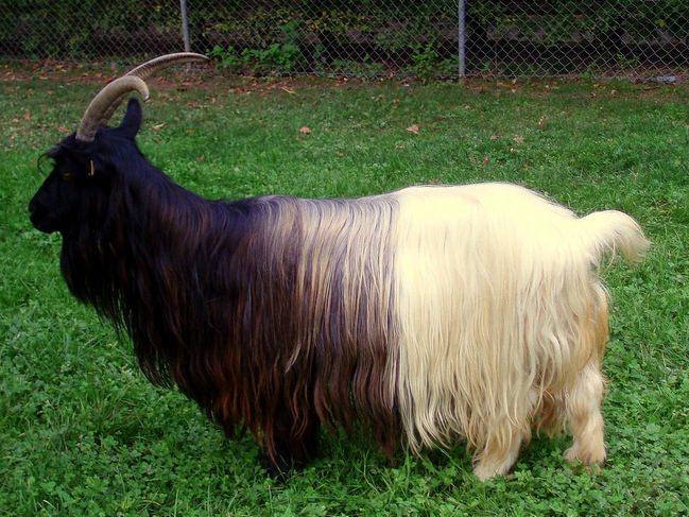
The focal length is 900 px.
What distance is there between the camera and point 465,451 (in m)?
3.64

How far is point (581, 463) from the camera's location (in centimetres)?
350

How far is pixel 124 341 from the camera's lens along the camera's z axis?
448 centimetres

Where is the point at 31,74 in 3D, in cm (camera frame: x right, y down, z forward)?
(-427, -251, 1220)

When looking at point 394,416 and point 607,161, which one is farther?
point 607,161

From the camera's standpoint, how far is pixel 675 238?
5.54 meters

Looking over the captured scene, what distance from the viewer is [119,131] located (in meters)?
3.31

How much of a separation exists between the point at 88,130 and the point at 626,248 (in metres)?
2.00

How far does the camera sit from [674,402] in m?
3.92

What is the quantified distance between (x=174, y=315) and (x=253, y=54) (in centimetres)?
888

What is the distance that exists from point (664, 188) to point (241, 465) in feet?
13.1

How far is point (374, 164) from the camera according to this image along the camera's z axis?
7323 mm

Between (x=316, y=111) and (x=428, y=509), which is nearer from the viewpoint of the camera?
(x=428, y=509)

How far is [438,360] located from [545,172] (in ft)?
12.9

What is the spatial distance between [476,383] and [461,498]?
467mm

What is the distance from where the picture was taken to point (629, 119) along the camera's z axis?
8.34 meters

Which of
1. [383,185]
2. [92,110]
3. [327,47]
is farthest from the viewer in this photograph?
[327,47]

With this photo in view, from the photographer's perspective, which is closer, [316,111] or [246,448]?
[246,448]

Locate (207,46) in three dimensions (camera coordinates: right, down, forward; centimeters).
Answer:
(-187, -290, 1223)

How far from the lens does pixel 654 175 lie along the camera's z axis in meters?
6.61

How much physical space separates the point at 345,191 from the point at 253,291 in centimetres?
329

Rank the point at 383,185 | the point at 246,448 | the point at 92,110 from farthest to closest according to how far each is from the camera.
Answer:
1. the point at 383,185
2. the point at 246,448
3. the point at 92,110

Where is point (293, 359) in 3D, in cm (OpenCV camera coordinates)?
(-19, 38, 334)
